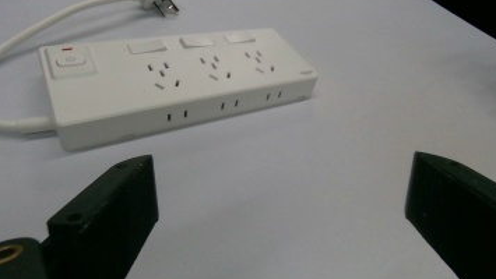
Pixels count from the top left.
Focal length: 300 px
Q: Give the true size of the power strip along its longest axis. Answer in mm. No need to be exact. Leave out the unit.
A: 209
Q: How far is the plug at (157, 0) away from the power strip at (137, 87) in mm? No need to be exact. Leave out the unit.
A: 161
